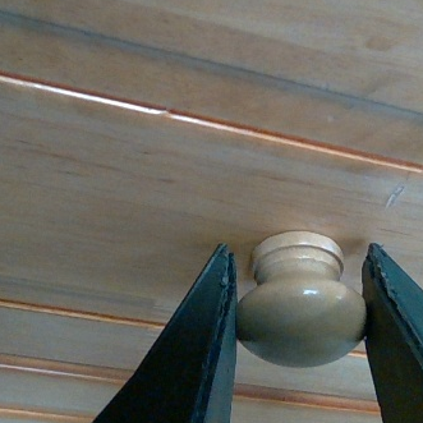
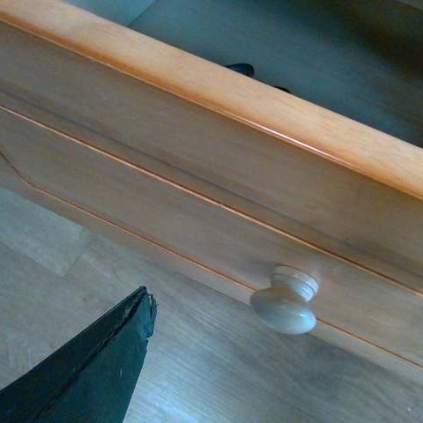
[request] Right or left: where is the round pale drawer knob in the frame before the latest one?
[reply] right
